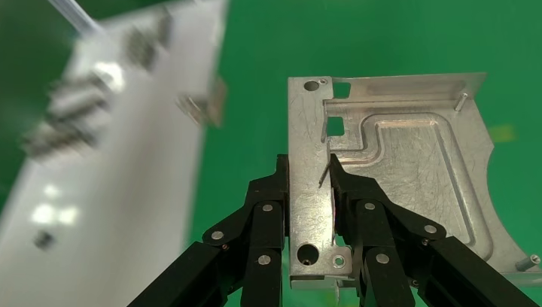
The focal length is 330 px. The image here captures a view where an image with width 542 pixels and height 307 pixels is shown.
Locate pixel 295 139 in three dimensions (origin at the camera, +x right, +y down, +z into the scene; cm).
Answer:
(1.3, -0.7, 16.8)

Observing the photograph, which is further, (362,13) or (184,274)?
(362,13)

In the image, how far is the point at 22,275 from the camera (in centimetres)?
53.9

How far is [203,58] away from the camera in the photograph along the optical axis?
64.4 centimetres

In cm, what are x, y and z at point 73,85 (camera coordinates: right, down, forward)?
(-42.0, -14.5, 71.4)

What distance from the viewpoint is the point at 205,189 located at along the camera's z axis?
0.37 m

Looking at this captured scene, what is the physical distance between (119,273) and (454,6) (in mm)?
578

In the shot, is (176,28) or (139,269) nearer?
(139,269)

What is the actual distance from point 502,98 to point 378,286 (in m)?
0.32

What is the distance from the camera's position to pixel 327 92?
18.2cm

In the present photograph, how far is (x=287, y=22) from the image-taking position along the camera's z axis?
45.7cm

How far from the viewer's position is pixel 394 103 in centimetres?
20.9

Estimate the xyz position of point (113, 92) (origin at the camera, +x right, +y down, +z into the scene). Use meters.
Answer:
(-0.319, -0.123, 0.678)

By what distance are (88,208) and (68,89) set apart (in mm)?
308

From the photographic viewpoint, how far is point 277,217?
0.383 ft

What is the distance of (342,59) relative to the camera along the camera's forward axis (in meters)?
0.40

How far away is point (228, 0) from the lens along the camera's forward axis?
1.710 feet

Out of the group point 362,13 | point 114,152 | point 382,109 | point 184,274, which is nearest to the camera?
point 184,274

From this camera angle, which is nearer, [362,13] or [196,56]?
[362,13]

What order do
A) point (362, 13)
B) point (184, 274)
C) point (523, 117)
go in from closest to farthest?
point (184, 274) → point (523, 117) → point (362, 13)

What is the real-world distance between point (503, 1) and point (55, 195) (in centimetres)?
73.8

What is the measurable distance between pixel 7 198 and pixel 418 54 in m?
0.75

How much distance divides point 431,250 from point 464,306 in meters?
0.02
